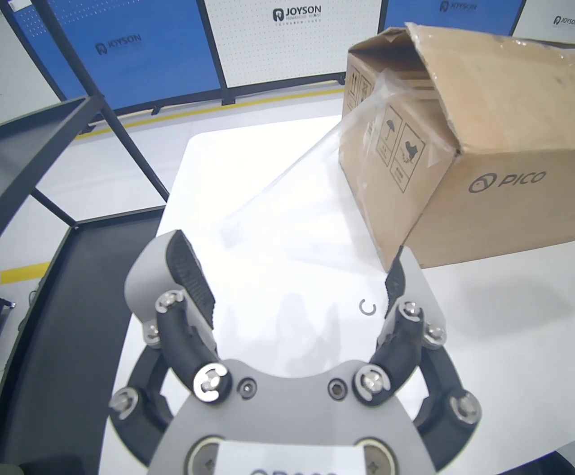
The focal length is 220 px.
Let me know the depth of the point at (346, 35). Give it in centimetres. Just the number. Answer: 185.4
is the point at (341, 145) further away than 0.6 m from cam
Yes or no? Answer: no
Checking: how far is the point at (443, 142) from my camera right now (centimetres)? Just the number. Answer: 13.5
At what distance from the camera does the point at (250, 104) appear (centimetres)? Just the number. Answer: 208.0
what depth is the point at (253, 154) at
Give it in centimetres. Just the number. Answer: 43.0
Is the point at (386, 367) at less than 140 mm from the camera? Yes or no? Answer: yes
